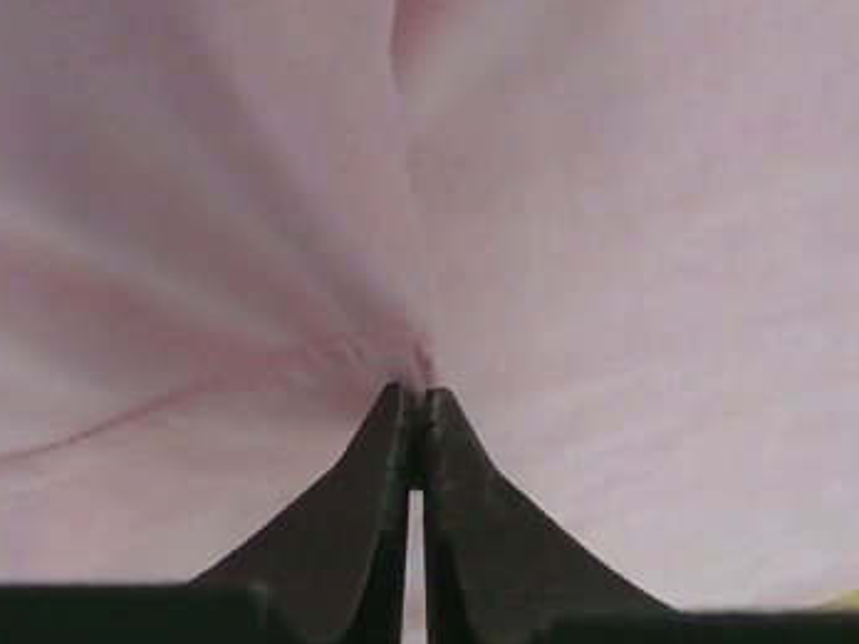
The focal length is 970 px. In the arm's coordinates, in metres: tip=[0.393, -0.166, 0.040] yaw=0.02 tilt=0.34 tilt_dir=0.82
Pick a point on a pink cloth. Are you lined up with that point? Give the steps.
Pink cloth: at (139, 68)
Spot straight below the gripper: (386, 327)
Offset right in the image ≈ -0.033 m
Offset up in the image ≈ 0.051 m
Image right, in the arm's axes = (cos(yaw), sin(yaw)) = (cos(0.02), sin(0.02)) = (1.000, 0.020)
Image up, in the arm's axes = (-sin(yaw), cos(yaw)) = (-0.020, 1.000)
Move = offset right · image right + offset up · image up = -0.033 · (1.000, 0.020) + 0.051 · (-0.020, 1.000) = (-0.034, 0.050) m
Target = tip + move = (0.393, -0.166) + (-0.034, 0.050) = (0.359, -0.116) m
Distance to move = √((-0.034)² + 0.050²) = 0.060 m
Lined up (within 0.02 m)? 0.060 ≥ 0.02, so no
